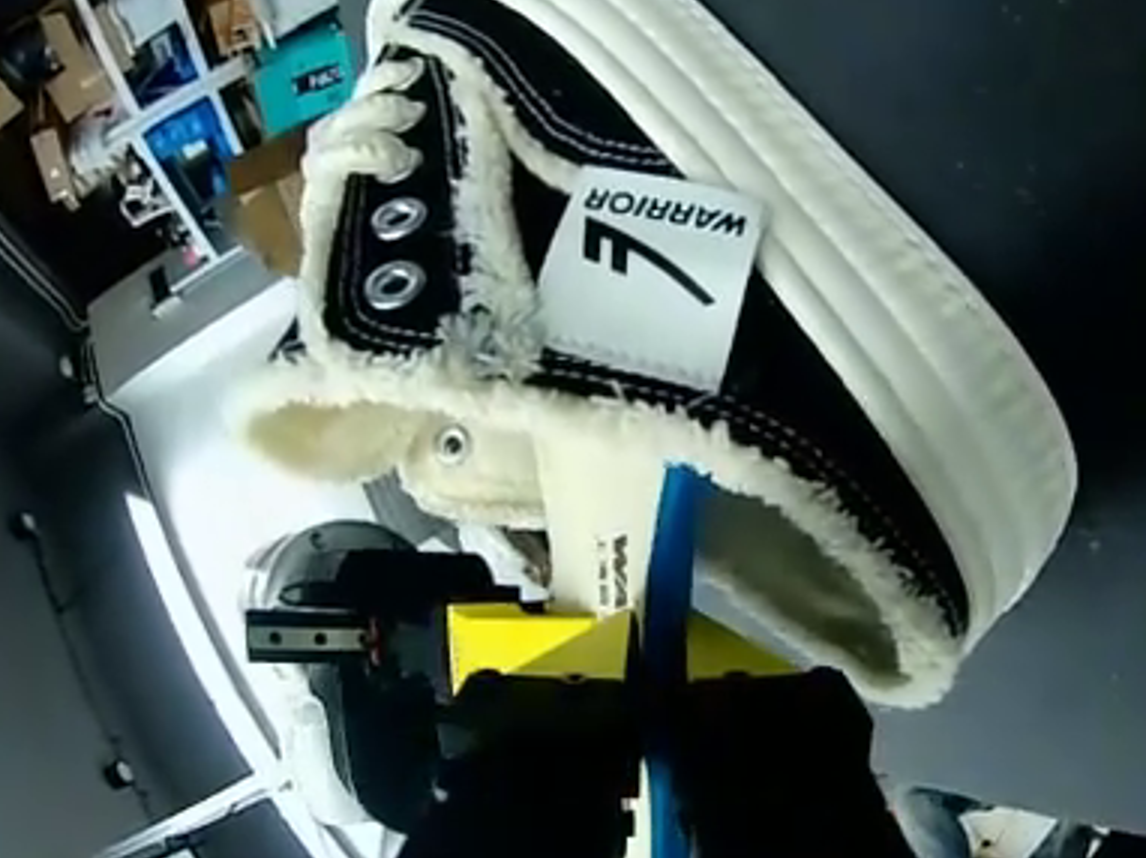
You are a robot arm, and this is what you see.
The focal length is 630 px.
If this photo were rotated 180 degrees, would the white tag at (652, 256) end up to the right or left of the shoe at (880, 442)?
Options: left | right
right
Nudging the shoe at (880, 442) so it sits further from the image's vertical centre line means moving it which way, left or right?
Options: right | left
right
